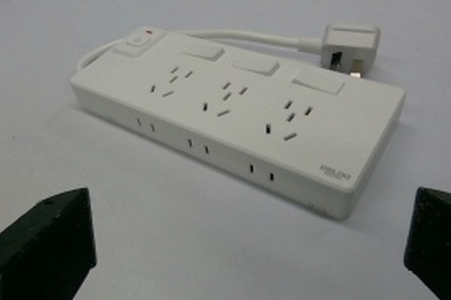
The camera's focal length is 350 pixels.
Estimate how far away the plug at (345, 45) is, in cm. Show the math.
True size ~ 3.4 cm
Endpoints: (322, 40), (374, 53)
Apparent size = sqrt((374 - 322)**2 + (53 - 40)**2) = 54 px
Distance from the camera = focal length * true size / apparent size = 350 * 3.4 / 54 = 22.0 cm
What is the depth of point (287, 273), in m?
0.167
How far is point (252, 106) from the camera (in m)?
0.210
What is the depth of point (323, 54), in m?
0.242
